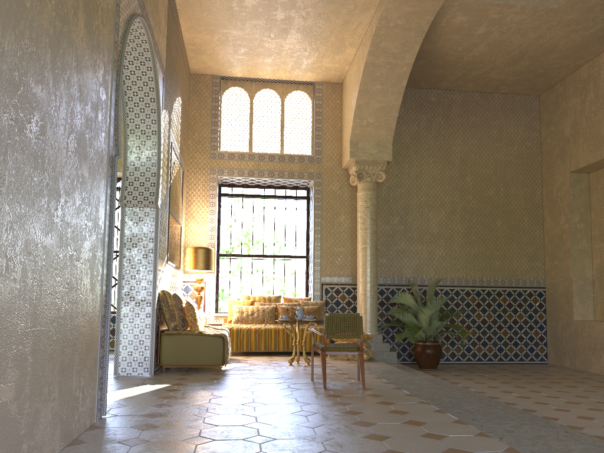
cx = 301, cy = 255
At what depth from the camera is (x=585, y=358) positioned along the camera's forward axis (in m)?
14.0

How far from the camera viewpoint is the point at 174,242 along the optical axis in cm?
1339

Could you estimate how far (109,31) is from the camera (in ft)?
19.8

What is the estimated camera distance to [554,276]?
15496mm

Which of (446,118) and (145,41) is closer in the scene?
(145,41)

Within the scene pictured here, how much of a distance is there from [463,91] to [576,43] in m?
3.58

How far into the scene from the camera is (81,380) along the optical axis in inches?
208

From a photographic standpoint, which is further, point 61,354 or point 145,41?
point 145,41

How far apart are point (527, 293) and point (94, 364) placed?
13.6 metres

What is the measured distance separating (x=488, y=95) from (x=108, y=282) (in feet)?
45.8

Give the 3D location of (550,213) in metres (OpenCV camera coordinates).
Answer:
(7.49, -1.28, 15.74)

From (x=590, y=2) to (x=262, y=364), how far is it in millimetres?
10697

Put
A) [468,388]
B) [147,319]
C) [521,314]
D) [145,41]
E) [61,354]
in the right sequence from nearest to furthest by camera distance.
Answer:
[61,354], [145,41], [147,319], [468,388], [521,314]

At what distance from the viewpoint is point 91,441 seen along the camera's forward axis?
5051 mm

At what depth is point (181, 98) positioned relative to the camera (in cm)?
1307

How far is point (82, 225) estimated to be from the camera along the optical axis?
5174mm

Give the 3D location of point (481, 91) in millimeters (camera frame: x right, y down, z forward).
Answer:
(5550, -5101, 16190)

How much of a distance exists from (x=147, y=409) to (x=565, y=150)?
45.1 ft

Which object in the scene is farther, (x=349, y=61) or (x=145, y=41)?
(x=349, y=61)

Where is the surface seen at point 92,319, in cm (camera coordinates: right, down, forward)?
(-225, 69, 561)

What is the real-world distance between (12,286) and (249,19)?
34.1 ft

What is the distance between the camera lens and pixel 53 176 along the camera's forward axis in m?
4.35

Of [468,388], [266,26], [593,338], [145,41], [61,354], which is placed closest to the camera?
[61,354]
